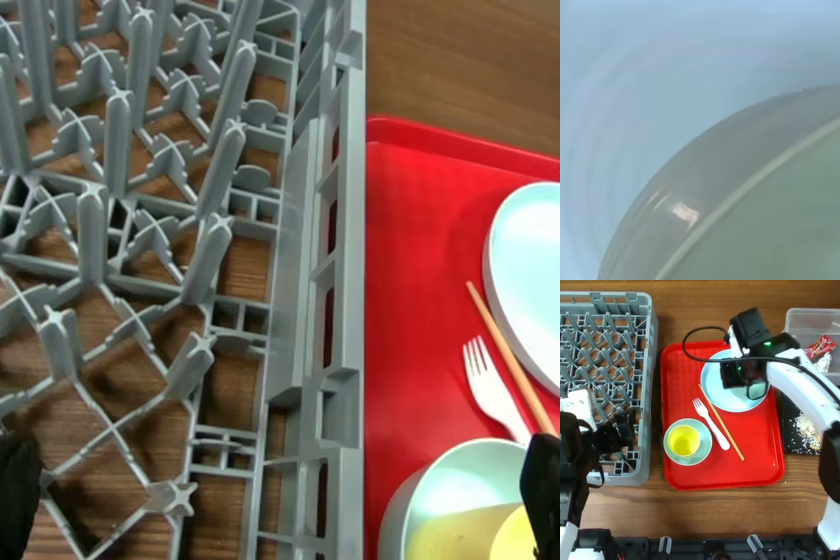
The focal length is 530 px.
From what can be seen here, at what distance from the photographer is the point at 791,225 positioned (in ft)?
0.474

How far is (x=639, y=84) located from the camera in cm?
15.3

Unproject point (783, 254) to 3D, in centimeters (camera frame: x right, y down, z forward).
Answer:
(2.1, 3.0, 14.5)

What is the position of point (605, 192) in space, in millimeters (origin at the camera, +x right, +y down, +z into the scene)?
(-28, 16, 156)

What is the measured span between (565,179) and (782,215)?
63mm

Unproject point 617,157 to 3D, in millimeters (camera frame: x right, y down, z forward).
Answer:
(-24, 5, 155)

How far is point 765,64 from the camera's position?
0.151 m

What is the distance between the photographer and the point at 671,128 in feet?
0.505

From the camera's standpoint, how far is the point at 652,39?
0.151 metres

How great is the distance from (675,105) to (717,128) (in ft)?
0.047

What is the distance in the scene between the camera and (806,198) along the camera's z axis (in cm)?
14.4

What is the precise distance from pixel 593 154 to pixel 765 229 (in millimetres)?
53

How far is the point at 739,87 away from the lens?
15.2 cm

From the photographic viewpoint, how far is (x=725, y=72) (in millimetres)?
152

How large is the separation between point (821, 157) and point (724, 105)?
29 mm

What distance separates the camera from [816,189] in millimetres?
143
